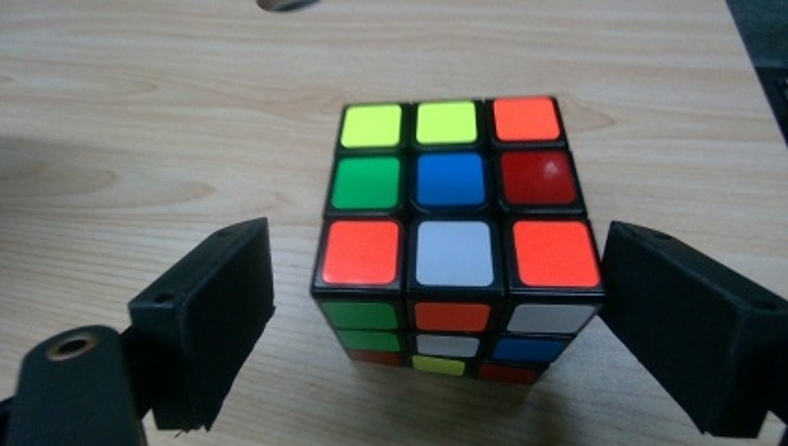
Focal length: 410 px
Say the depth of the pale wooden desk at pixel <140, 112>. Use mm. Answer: I'd say 208 mm.
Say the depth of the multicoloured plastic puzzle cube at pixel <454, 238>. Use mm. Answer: I'd say 75 mm.
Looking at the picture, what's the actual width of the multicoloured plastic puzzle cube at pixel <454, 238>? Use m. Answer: Maybe 0.053 m.
